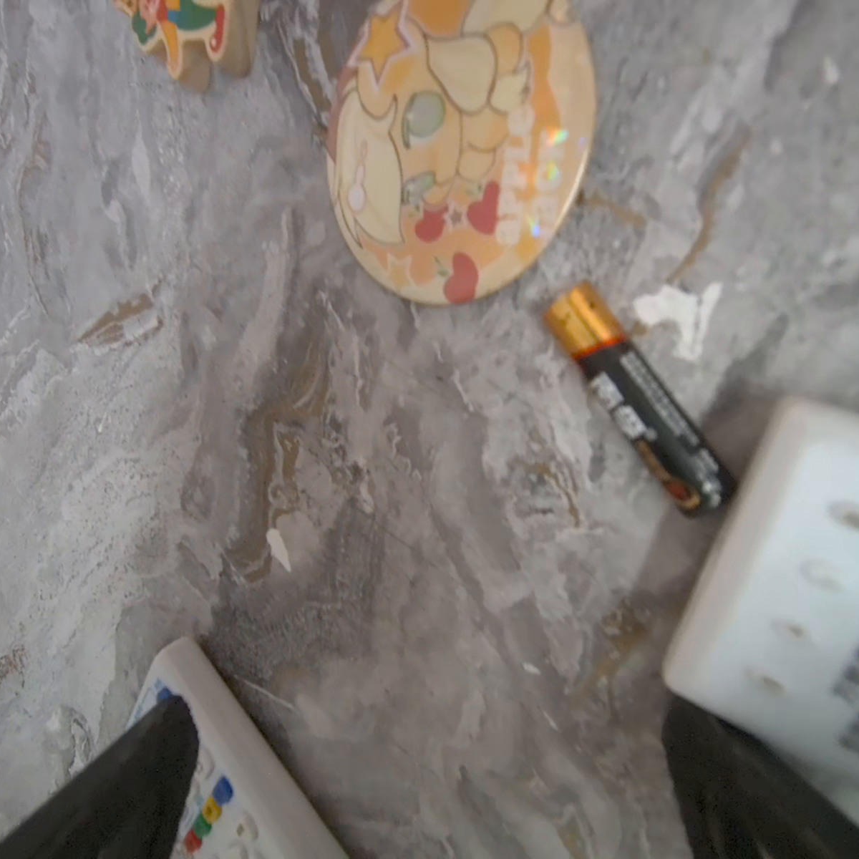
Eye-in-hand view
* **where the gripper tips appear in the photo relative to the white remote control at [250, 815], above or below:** above
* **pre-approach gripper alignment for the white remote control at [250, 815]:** 51 millimeters left, 66 millimeters down
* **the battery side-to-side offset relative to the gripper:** 35 millimeters right
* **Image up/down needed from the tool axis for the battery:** up
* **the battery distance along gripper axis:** 17 millimeters
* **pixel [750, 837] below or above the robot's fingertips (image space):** below
